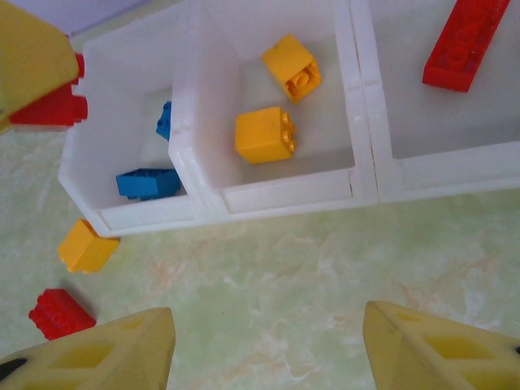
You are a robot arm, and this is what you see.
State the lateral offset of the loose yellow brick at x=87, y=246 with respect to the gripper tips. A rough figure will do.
left: 6 inches
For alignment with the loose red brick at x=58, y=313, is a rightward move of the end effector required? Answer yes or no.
no
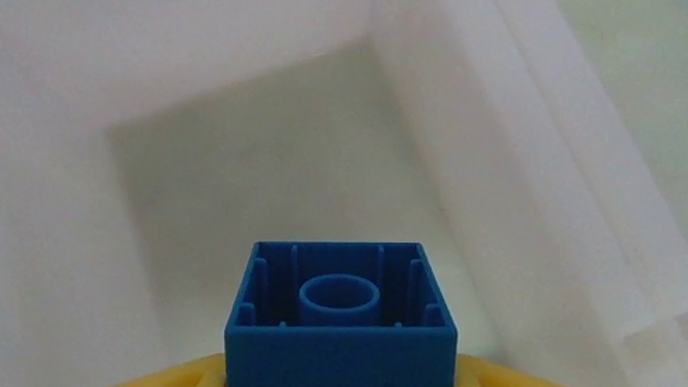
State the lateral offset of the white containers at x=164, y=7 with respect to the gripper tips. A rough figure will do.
left: 2 inches
